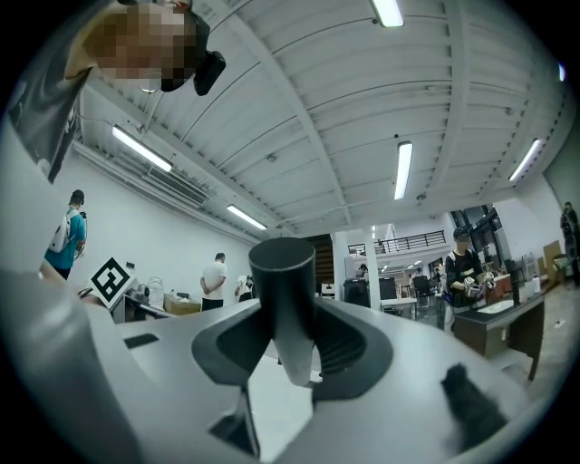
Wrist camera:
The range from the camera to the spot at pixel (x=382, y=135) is 5ft.
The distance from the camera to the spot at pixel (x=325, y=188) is 8ft.
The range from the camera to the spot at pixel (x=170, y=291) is 8ft.
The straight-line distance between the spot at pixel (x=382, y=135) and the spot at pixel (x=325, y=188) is 4ft.
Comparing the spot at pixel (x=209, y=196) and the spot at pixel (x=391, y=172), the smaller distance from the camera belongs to the spot at pixel (x=391, y=172).
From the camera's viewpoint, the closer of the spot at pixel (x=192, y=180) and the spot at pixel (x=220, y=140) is the spot at pixel (x=220, y=140).
